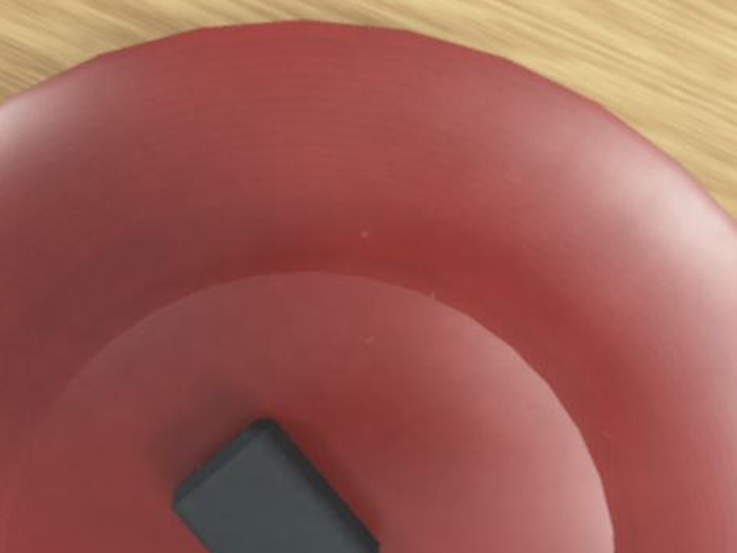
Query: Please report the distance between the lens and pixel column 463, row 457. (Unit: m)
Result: 0.155 meters
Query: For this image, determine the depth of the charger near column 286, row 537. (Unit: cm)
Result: 14.2 centimeters
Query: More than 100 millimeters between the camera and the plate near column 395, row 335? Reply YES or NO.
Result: YES
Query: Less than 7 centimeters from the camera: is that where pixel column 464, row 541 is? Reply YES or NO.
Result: NO
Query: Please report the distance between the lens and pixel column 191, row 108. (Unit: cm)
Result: 14.9 centimeters
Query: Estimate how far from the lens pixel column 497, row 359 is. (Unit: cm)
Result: 15.4 centimeters
